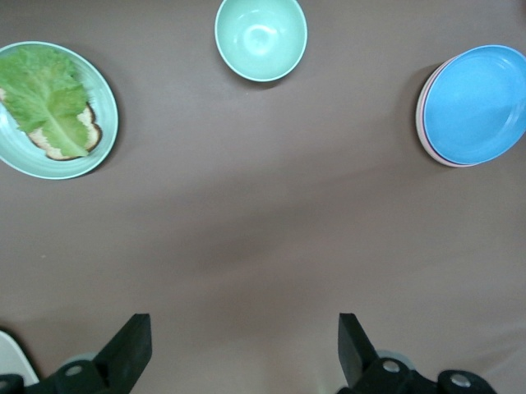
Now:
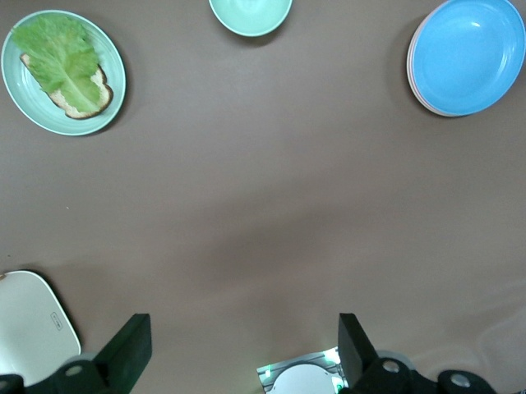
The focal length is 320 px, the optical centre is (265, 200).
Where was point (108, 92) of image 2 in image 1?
[96, 132]
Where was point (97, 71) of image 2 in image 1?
[85, 109]
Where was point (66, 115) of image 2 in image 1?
[47, 156]
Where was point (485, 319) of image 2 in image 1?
[481, 365]
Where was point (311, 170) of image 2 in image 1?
[314, 218]
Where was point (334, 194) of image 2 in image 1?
[337, 242]
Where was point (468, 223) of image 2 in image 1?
[468, 271]
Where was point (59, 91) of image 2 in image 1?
[40, 130]
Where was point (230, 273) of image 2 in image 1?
[225, 325]
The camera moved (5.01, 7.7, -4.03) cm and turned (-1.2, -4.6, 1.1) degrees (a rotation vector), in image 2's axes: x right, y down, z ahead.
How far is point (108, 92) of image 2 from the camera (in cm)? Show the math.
Match in image 1: (96, 132)
Lens distortion: small
Without the rotation = (96, 132) rotated by (1.2, 4.6, -1.1) degrees = (126, 131)
Disparity in y = 131 - 92 = 39 px
Pixels from centre = 131 - 200 = -69 px
Depth = (focal length · move down - pixels from centre · move ahead) / disparity = (320 · 7.7 - (-69) · (-4.03)) / 39 = (2464 - 278.07) / 39 = 2185.93 / 39 = 56.0 cm
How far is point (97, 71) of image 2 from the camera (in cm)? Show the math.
Match in image 1: (85, 109)
Lens distortion: small
Without the rotation = (85, 109) rotated by (1.2, 4.6, -1.1) degrees = (115, 109)
Disparity in y = 109 - 71 = 38 px
Pixels from centre = 109 - 200 = -91 px
Depth = (focal length · move down - pixels from centre · move ahead) / disparity = (320 · 7.7 - (-91) · (-4.03)) / 38 = (2464 - 366.73) / 38 = 2097.27 / 38 = 55.2 cm
